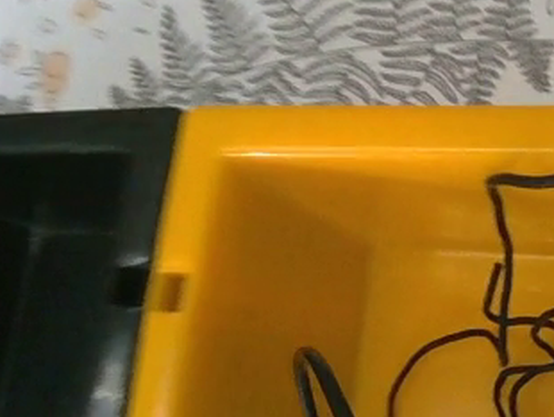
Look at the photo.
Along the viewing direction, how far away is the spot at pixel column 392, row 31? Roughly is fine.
209 millimetres
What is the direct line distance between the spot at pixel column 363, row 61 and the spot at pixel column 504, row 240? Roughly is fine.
80 millimetres
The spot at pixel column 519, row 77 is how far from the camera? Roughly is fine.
186 millimetres
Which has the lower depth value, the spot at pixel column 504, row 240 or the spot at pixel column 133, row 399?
the spot at pixel column 133, row 399
